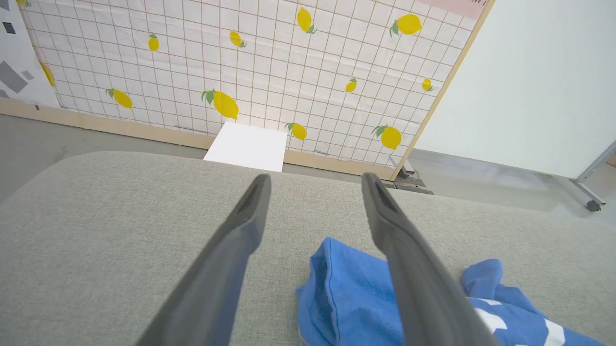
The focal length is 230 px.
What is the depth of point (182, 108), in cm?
77.0
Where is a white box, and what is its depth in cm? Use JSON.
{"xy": [248, 147], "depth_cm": 73.0}
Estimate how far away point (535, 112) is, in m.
1.02
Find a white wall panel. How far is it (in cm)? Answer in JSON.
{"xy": [539, 77], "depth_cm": 92.1}
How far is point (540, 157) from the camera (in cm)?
118.3
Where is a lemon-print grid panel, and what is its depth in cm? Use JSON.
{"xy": [270, 67], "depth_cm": 69.6}
